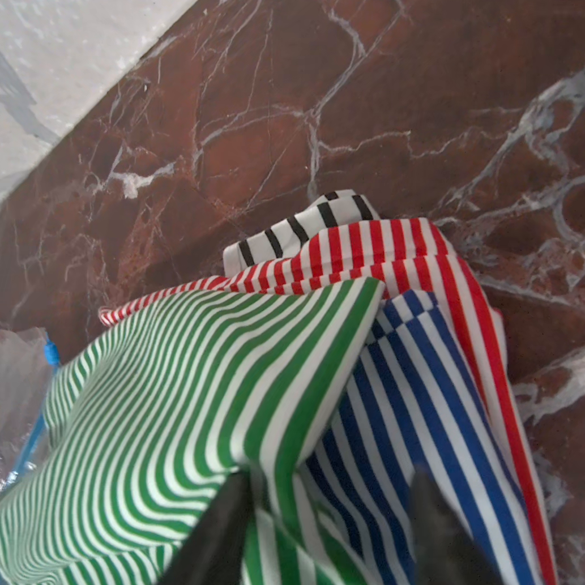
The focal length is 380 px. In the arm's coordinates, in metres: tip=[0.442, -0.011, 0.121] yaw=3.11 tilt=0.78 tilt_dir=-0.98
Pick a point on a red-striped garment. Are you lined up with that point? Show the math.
Red-striped garment: at (399, 251)
Going straight down, the gripper lands at: (394, 442)
Gap right in the picture ≈ -0.004 m
Gap up in the picture ≈ 0.069 m
Picture right, in the arm's axes = (cos(yaw), sin(yaw)) = (cos(3.11), sin(3.11)) = (-1.000, 0.032)
Picture up, in the arm's axes = (-sin(yaw), cos(yaw)) = (-0.032, -1.000)
Move = gap right × picture right + gap up × picture up = -0.004 × (-1.000, 0.032) + 0.069 × (-0.032, -1.000) = (0.002, -0.069) m
Target = tip + move = (0.442, -0.011) + (0.002, -0.069) = (0.444, -0.080) m
Distance to move = √(0.002² + (-0.069)²) = 0.069 m
Lined up (within 0.02 m)? 0.069 ≥ 0.02, so no
